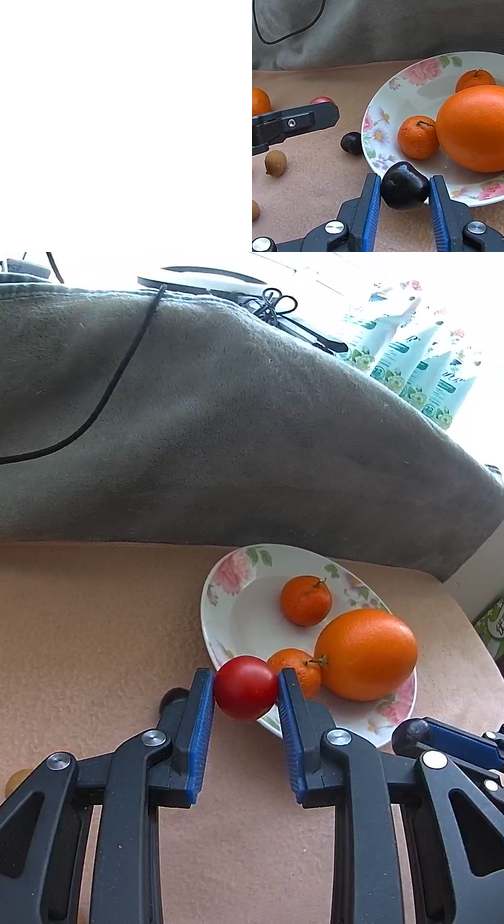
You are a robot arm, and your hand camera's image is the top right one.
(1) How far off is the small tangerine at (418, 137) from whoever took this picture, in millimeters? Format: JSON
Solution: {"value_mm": 191}
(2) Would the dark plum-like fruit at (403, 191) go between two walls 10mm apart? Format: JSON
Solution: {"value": false}
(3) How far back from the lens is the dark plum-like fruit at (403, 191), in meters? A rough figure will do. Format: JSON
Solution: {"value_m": 0.11}
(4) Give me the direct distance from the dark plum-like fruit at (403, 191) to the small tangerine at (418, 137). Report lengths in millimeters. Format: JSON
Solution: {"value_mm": 82}
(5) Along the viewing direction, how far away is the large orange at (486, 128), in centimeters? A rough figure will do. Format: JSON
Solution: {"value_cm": 15}
